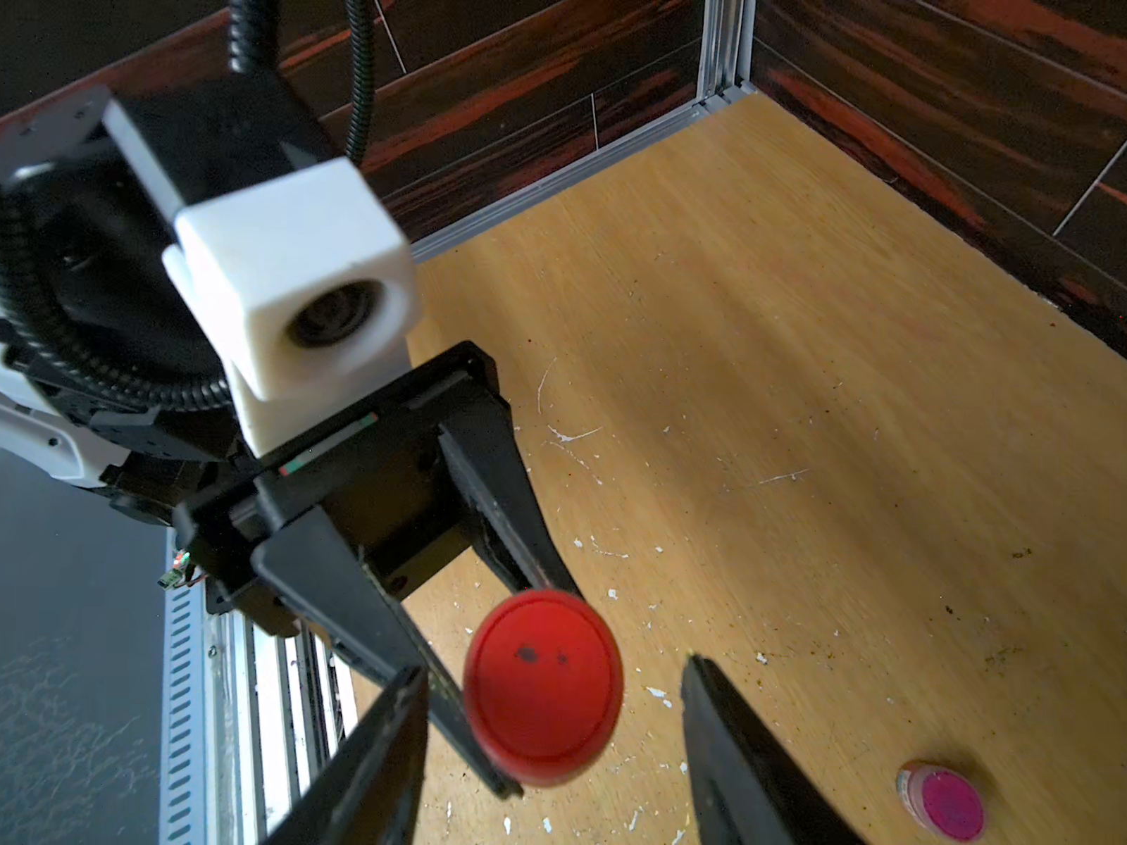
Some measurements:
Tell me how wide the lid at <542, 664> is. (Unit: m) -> 0.032
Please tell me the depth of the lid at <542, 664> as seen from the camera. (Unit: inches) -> 3.9
